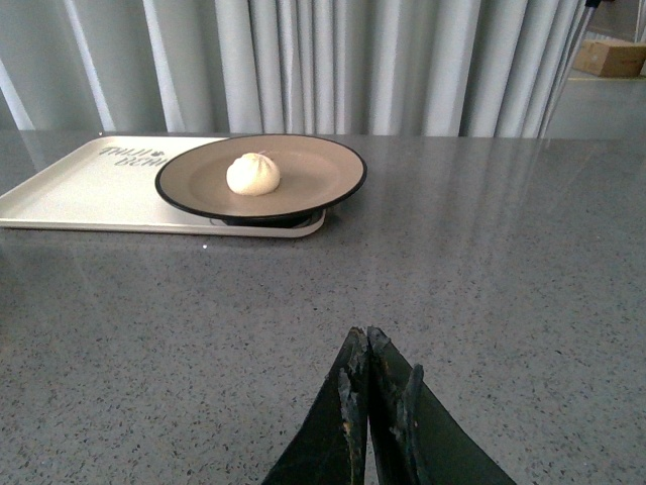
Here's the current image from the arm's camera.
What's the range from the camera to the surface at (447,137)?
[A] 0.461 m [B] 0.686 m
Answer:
[B] 0.686 m
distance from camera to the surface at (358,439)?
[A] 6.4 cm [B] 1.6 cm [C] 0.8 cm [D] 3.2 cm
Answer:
[A] 6.4 cm
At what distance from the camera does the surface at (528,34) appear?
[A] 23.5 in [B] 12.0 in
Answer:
[A] 23.5 in
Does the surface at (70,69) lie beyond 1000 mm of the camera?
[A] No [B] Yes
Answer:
[A] No
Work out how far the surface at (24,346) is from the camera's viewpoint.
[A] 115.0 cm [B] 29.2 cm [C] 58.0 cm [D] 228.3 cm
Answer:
[B] 29.2 cm
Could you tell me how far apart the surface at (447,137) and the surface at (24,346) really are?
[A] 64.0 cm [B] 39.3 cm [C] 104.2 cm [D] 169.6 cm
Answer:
[A] 64.0 cm
